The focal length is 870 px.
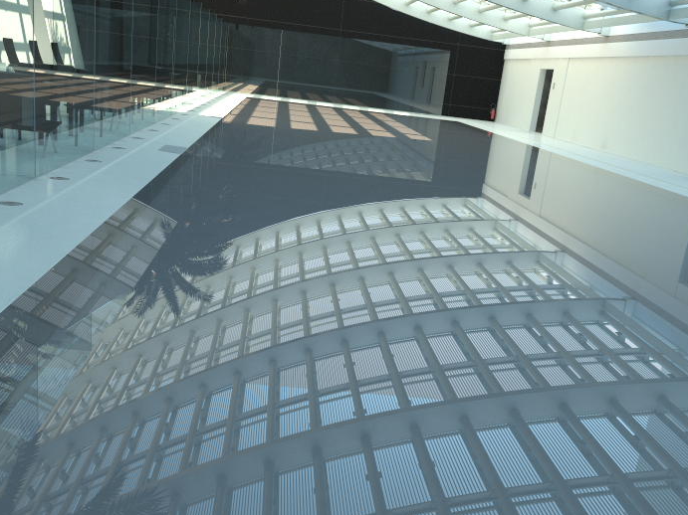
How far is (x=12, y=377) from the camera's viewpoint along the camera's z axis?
369cm

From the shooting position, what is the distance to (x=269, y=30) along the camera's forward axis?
123 ft

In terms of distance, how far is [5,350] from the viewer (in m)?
4.01

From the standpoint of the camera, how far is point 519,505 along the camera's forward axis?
3.02 metres

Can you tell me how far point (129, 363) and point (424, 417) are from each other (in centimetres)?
140

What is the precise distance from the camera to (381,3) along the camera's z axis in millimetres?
38262

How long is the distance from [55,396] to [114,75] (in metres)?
10.0

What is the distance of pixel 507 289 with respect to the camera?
6530 mm

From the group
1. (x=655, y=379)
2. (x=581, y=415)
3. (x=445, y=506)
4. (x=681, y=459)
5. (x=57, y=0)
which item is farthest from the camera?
(x=57, y=0)

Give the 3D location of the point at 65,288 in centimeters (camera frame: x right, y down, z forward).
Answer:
(-165, 19, 517)

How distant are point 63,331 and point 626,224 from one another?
8.36 metres

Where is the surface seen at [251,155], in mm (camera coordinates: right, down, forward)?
(-1444, -1556, 13948)

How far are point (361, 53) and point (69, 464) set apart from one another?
36114 millimetres

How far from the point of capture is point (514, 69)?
37.8 m

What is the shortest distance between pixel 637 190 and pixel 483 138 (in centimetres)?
1092

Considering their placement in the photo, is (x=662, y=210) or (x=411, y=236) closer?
(x=411, y=236)

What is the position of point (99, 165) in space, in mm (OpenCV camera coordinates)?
(-2848, -1046, 10386)

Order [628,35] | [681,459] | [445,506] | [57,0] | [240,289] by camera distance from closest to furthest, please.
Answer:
[445,506] → [681,459] → [240,289] → [57,0] → [628,35]

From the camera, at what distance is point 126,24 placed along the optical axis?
1360 cm

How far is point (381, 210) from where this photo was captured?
9806 mm

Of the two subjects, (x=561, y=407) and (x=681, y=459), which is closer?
(x=681, y=459)

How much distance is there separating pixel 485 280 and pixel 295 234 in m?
1.87

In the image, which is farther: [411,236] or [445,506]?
[411,236]
